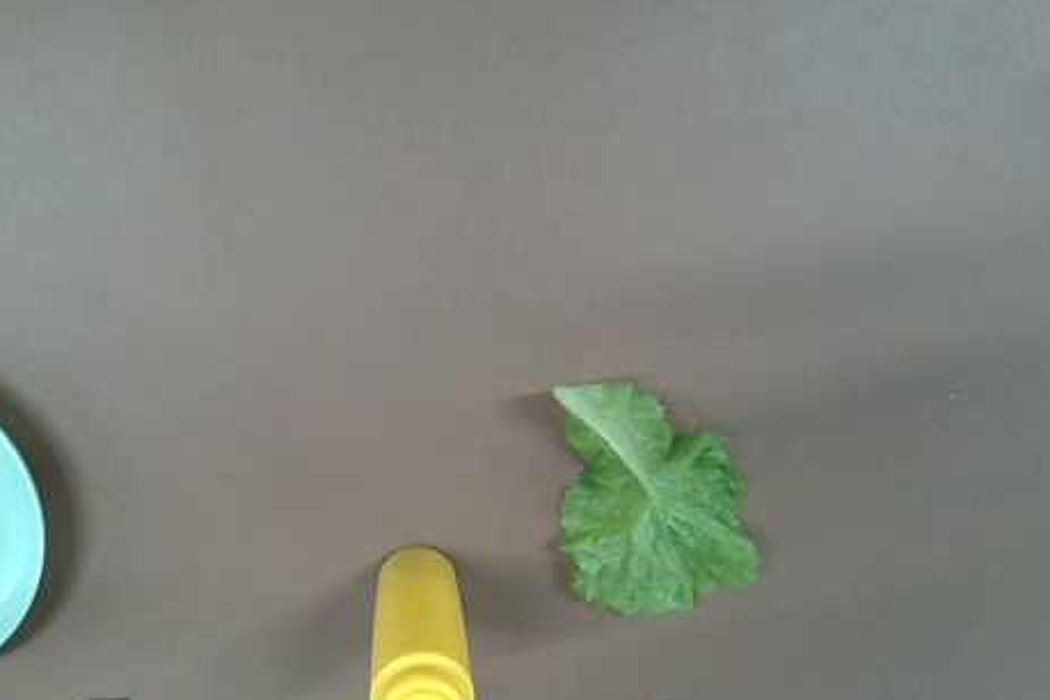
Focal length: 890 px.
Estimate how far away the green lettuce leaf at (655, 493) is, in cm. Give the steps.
Physical span ≈ 13.7 cm
Endpoints: (645, 392), (667, 613)
Span in pixels = √((667 − 645)² + (613 − 392)²) = 222 px
Distance from the camera = focal length × physical span / span in pixels = 890 × 13.7 / 222 = 54.9 cm
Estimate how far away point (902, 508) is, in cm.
54.1
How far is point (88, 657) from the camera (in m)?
0.54
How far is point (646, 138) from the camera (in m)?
0.48
